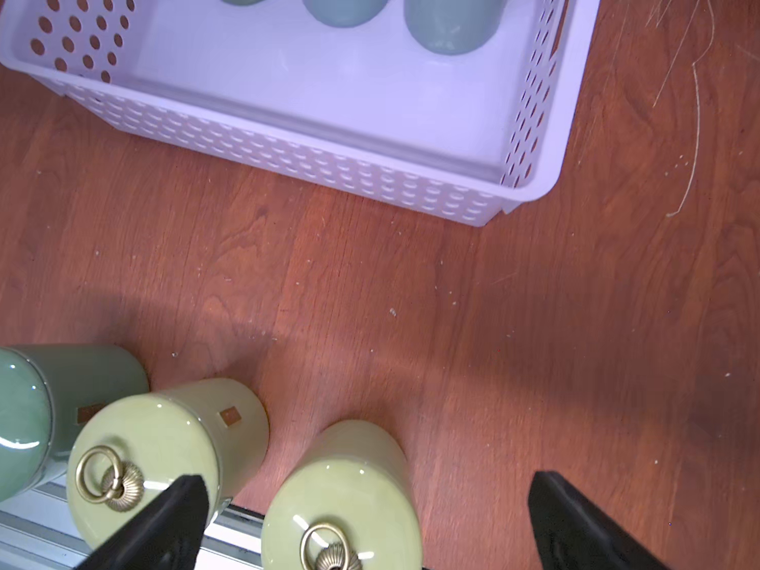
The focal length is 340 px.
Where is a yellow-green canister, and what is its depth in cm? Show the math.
Pixel: (346, 528)
Edge pixels: (266, 515), (416, 515)
Apparent size = 416 - 266 = 150 px
True size: about 6.9 cm
Distance from the camera = focal length * true size / apparent size = 340 * 6.9 / 150 = 15.6 cm
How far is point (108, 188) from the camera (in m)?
0.279
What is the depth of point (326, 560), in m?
0.150
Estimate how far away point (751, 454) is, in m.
0.235
